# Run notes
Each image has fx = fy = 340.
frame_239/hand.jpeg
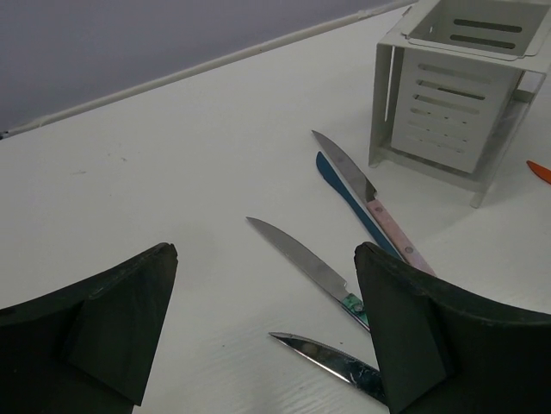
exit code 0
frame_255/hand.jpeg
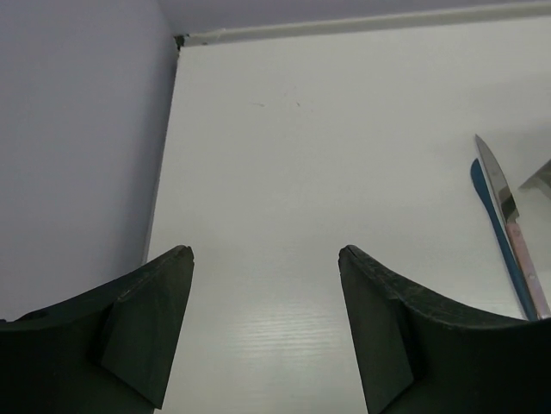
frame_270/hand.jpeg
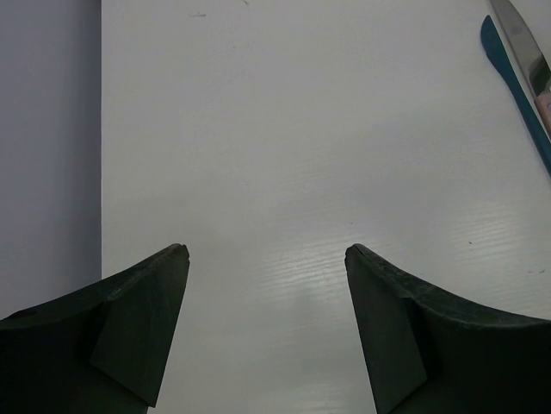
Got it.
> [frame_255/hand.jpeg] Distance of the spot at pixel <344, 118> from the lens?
45 cm
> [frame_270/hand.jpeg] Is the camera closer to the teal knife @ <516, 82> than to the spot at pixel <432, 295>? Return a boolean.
false
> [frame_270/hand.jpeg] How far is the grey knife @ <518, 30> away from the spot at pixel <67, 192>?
45 cm
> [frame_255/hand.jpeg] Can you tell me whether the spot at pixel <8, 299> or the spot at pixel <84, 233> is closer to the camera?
the spot at pixel <8, 299>
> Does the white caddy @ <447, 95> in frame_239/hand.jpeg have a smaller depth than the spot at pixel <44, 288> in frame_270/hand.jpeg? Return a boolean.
true
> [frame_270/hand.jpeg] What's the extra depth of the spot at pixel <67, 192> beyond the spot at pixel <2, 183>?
7 cm
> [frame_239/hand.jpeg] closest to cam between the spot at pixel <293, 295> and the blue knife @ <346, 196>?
the spot at pixel <293, 295>
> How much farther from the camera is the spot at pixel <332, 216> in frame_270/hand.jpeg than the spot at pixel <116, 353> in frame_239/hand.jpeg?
18 cm
